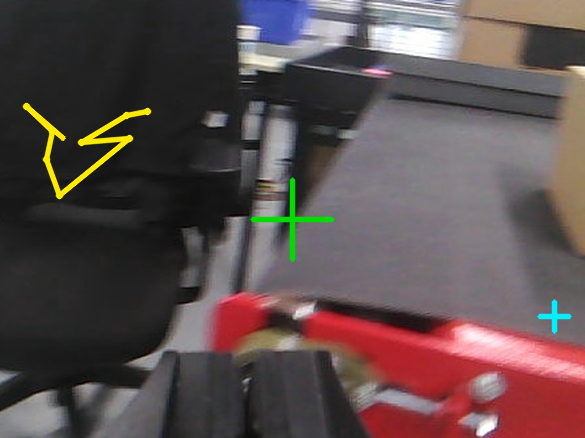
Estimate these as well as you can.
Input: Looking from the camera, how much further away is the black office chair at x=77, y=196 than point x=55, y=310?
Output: 255 mm
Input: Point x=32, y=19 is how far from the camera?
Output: 1163 mm
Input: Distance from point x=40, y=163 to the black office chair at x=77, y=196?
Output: 101 mm
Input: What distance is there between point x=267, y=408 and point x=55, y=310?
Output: 1023 mm
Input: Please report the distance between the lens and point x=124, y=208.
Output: 1298 mm
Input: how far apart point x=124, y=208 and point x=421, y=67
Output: 626 mm
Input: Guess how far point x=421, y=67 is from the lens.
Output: 1152 mm
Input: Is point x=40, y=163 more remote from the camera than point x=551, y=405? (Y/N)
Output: Y
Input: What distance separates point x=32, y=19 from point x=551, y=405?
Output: 1077 mm
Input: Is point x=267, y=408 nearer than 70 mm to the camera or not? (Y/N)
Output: N
